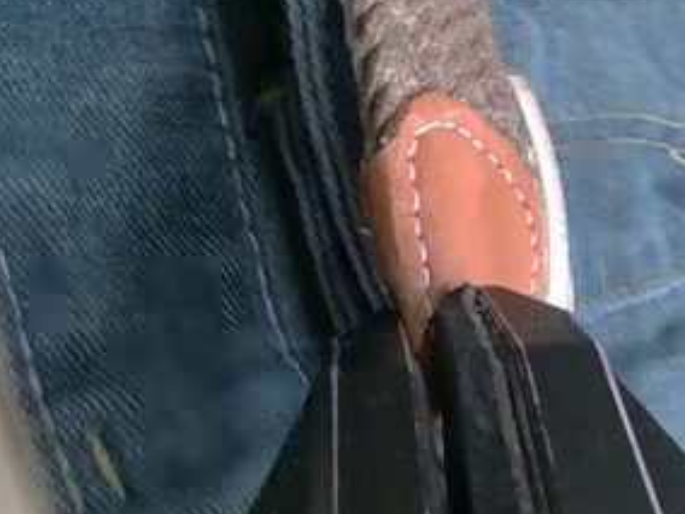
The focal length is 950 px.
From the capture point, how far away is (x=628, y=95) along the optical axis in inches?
7.59

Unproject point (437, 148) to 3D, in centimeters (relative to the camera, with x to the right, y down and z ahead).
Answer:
(1.0, -1.1, 9.8)

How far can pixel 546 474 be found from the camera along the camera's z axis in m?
0.065

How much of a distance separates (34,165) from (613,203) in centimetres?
11.4

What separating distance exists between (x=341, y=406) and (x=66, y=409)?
46 mm

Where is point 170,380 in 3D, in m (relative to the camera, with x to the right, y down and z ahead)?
(-0.020, 0.014, 0.110)

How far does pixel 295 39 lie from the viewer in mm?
110

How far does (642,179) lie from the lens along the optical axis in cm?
19.0

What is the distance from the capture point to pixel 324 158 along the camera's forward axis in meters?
0.109

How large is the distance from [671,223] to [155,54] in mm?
119

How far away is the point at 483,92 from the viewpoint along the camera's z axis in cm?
10.9

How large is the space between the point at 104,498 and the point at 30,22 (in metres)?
0.055

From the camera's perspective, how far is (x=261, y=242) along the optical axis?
0.382ft

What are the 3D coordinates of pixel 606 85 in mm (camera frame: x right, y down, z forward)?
(53, -34, 188)

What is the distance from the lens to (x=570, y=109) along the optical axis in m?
0.179

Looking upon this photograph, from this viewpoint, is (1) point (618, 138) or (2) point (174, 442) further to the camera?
(1) point (618, 138)

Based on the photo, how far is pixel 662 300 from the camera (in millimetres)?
187

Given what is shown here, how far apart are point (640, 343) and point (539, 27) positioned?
2.51 inches

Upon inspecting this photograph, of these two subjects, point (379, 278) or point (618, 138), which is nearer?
point (379, 278)
